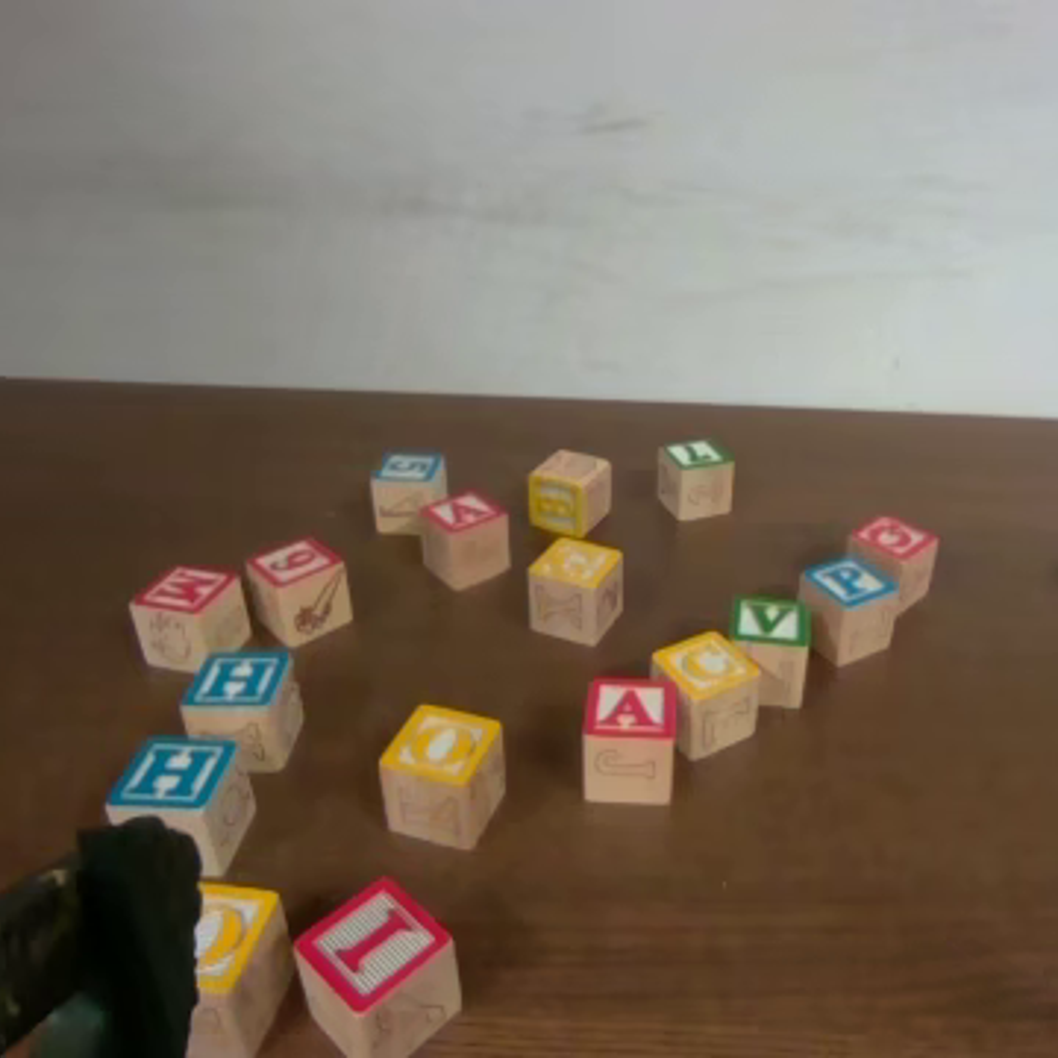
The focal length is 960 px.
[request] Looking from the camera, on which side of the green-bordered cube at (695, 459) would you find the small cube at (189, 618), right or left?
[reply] Left.
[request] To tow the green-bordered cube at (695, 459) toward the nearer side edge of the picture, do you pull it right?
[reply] Yes.
